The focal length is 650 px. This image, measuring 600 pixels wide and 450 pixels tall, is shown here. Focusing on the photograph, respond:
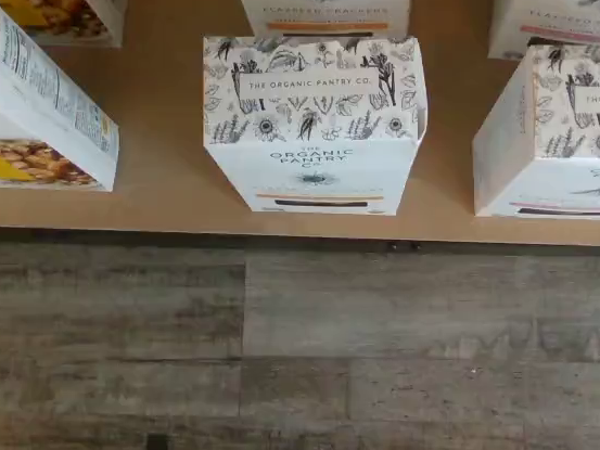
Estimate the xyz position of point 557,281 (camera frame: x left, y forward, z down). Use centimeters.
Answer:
(-23.1, 58.0, 5.1)

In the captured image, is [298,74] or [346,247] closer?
[298,74]

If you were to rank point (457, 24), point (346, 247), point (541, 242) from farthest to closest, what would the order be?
1. point (346, 247)
2. point (457, 24)
3. point (541, 242)

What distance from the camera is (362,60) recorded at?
35.8cm

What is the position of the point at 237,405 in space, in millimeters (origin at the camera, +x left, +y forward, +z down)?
(56, 582, 160)

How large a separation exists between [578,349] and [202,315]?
0.336 meters

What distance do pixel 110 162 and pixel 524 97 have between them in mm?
331

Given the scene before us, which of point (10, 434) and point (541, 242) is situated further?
point (10, 434)

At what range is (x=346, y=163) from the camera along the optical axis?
393 millimetres

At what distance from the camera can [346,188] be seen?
0.443 meters

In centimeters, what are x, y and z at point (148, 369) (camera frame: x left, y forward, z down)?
(13.7, 59.5, 13.0)

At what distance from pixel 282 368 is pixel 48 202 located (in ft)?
0.804

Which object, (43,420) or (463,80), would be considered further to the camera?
(43,420)

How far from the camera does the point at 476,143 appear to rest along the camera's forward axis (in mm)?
519

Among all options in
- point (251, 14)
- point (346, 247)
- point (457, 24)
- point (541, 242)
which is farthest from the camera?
point (346, 247)

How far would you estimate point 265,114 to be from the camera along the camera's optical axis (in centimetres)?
36.2

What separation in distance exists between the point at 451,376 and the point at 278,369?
154mm

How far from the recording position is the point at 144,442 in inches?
22.92

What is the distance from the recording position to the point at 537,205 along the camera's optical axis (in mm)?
461

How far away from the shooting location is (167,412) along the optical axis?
1.921ft

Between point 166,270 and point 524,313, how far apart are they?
1.076 ft

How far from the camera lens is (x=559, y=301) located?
1.891 feet

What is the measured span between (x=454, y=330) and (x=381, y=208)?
0.147m
